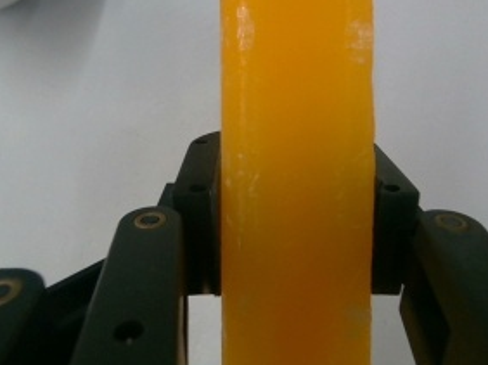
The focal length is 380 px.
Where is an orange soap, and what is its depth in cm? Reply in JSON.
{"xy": [296, 7], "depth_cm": 7.6}
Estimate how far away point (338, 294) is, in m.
0.079
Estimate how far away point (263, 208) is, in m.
0.077
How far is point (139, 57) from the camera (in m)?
0.184
